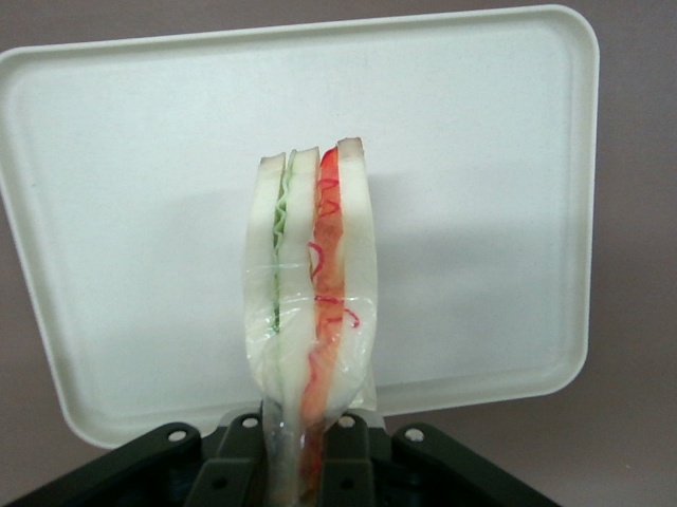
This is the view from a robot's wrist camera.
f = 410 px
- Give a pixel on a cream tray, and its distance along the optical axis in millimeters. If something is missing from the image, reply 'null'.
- (498, 189), 282 millimetres
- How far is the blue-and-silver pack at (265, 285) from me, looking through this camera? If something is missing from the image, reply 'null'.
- null
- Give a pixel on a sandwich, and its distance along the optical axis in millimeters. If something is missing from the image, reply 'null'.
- (311, 306), 130 millimetres
